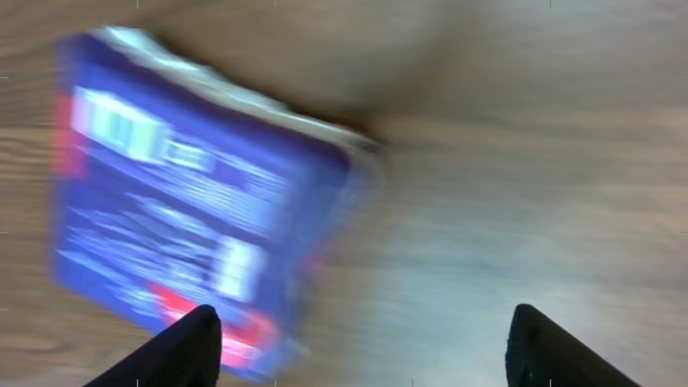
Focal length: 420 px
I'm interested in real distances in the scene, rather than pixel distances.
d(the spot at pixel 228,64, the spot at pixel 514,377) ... 0.177 meters.
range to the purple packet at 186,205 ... 0.199 meters.
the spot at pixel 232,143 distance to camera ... 0.180 meters.
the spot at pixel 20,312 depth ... 0.315 meters.
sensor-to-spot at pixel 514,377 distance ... 0.080 meters.
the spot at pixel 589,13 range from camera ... 0.153 meters.
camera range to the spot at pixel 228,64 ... 0.199 meters.
